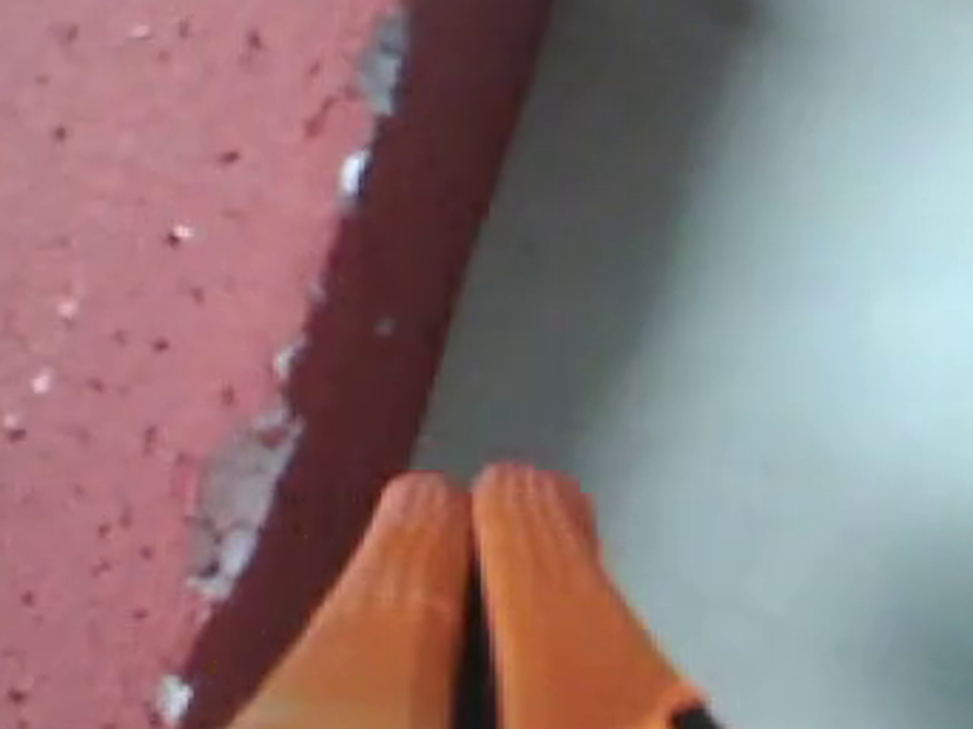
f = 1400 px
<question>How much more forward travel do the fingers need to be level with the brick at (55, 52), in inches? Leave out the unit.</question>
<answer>1.3</answer>
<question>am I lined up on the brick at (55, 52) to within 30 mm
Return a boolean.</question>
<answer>False</answer>
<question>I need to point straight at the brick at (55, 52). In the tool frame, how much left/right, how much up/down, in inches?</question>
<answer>left: 1.6 / up: 1.5</answer>
